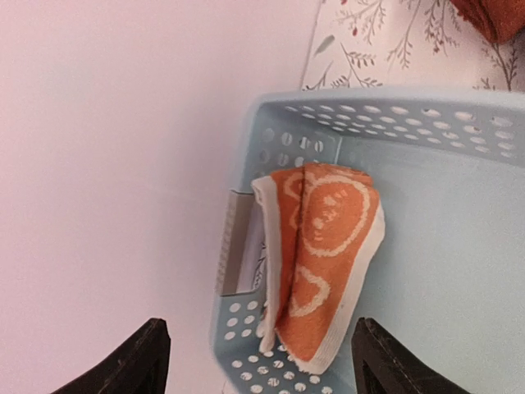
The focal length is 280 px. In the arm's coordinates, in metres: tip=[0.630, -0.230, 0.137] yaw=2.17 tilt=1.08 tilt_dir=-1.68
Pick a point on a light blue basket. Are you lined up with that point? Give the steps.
Light blue basket: at (394, 123)
Where the gripper would land if lowered vertically: (407, 288)
Error right in the image ≈ 0.022 m, after correcting for the viewing angle (in raw pixels, the point is left of the landing spot)
Error up in the image ≈ 0.093 m
Image right, in the arm's axes = (cos(yaw), sin(yaw)) = (cos(2.17), sin(2.17)) = (-0.564, 0.826)
Image up, in the arm's axes = (-sin(yaw), cos(yaw)) = (-0.826, -0.564)
Move = error right · image right + error up · image up = 0.022 · (-0.564, 0.826) + 0.093 · (-0.826, -0.564) = (-0.089, -0.034) m
New position = tip + move = (0.630, -0.230) + (-0.089, -0.034) = (0.541, -0.264) m
Distance to move = √((-0.089)² + (-0.034)²) = 0.095 m
Lined up (within 0.02 m)? 0.095 ≥ 0.02, so no
